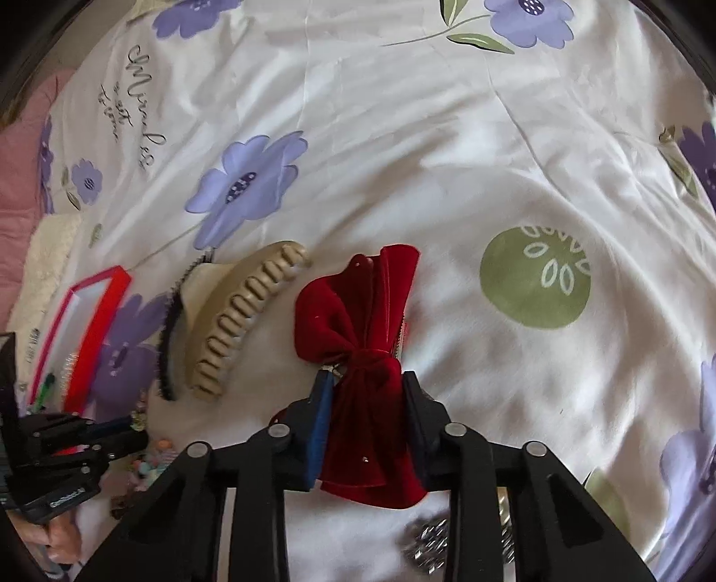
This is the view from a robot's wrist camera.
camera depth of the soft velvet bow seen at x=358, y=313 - 13.5 cm
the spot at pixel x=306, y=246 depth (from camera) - 19.4 cm
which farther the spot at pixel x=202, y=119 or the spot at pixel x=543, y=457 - The spot at pixel x=202, y=119
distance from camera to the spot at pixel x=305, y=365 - 14.5 cm
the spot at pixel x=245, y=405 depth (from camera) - 14.0 cm
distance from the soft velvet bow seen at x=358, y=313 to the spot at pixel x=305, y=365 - 4.2 cm
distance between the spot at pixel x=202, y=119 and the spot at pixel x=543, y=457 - 49.2 cm
